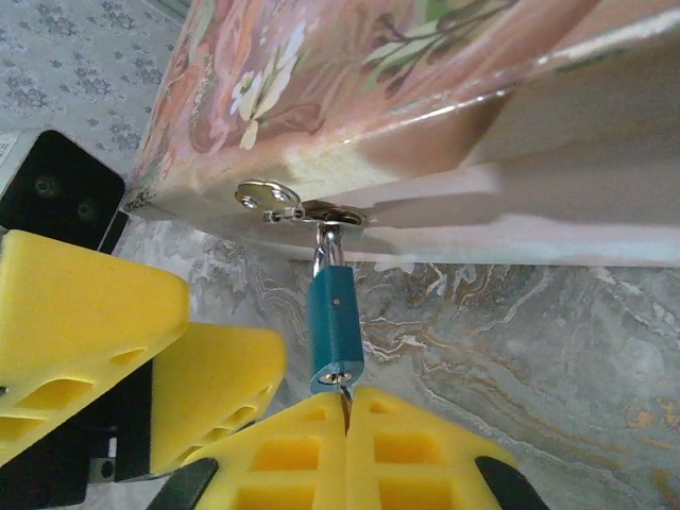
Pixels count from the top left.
- straight-line distance pixel (208, 352) to pixel (589, 492) (centimeters): 12.3
- deeper object, pixel (49, 266) vs pixel (496, 85): pixel (49, 266)
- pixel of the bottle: Not in view.
- distance from camera to the key (centimeters): 9.4
